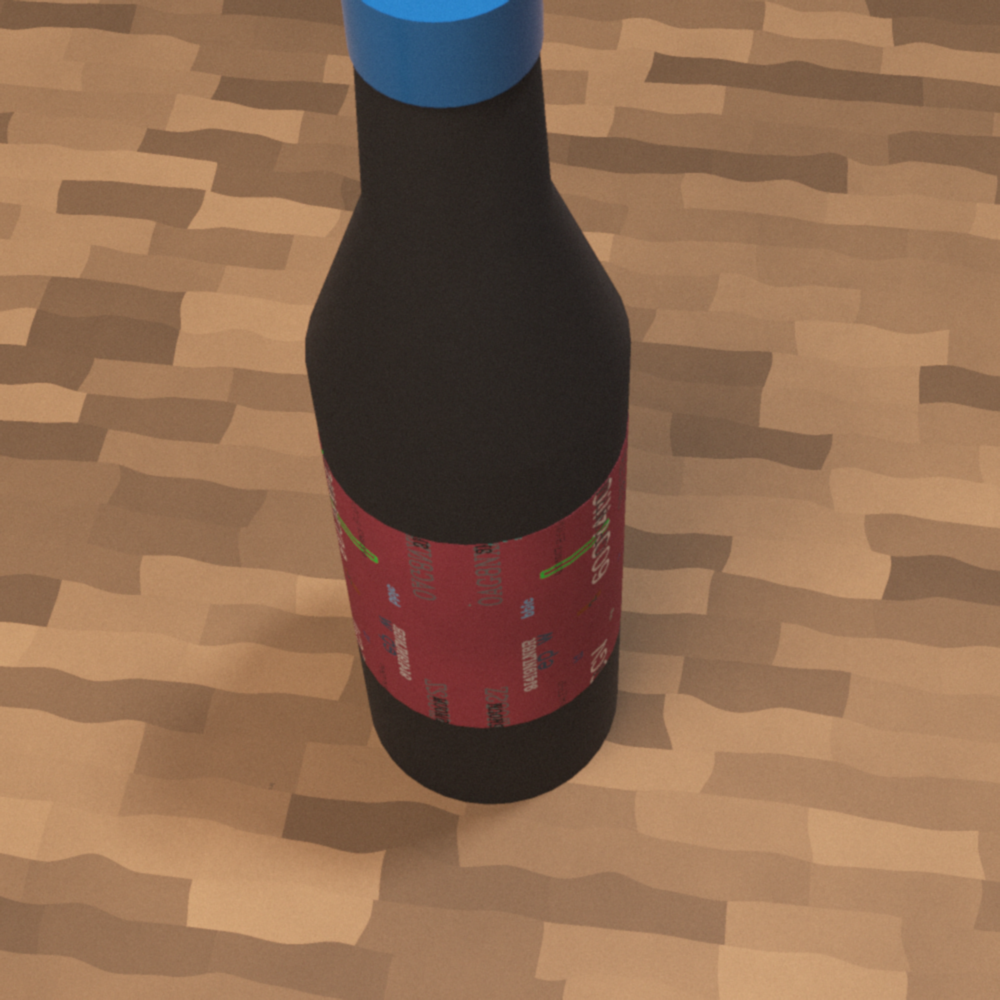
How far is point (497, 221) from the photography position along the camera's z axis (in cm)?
32.2

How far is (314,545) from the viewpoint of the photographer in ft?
1.67

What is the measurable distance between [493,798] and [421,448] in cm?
14.0

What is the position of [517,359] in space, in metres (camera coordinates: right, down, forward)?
(0.003, -0.024, 0.342)

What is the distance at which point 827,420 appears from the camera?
526mm

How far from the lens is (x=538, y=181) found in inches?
12.75

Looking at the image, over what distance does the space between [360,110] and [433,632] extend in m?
0.13

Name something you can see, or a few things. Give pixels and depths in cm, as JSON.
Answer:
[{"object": "bottle", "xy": [472, 411], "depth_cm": 34.6}]

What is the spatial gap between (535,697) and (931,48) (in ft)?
0.89

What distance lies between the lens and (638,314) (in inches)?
21.54

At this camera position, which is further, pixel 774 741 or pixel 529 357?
pixel 774 741

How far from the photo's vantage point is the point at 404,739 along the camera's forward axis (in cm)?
45.7

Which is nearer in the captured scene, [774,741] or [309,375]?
[309,375]

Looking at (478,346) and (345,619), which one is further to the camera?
(345,619)

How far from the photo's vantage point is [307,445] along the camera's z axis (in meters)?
0.53

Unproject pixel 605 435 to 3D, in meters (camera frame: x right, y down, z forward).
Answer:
(0.019, -0.012, 0.367)

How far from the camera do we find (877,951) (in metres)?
0.45

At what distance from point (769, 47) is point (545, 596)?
0.872 feet
